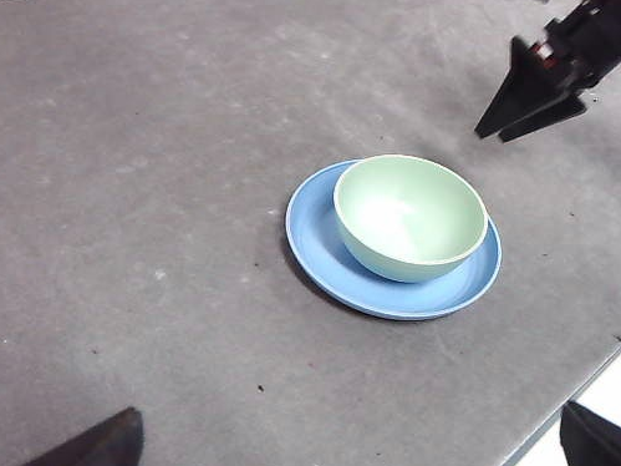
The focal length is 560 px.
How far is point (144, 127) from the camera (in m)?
0.59
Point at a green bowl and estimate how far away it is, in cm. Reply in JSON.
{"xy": [412, 218], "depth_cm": 55.0}
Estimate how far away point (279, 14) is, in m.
0.79
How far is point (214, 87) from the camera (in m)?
0.66
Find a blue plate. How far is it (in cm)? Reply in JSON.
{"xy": [324, 256], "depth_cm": 50.6}
